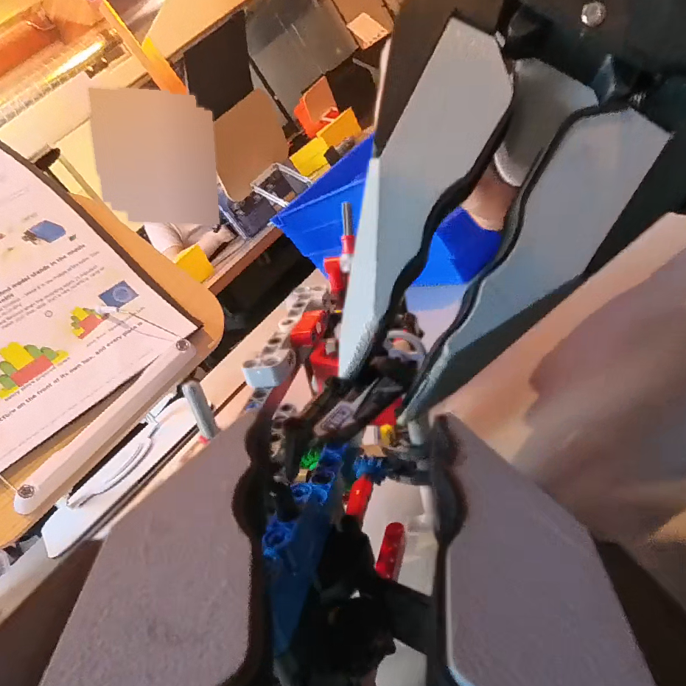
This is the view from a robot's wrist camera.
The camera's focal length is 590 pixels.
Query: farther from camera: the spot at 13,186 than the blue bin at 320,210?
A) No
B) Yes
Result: B)
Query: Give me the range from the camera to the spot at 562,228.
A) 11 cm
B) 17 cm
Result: B)
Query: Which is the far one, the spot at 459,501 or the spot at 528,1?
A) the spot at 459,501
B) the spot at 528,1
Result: B)
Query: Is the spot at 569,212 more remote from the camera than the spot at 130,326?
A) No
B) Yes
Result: A)
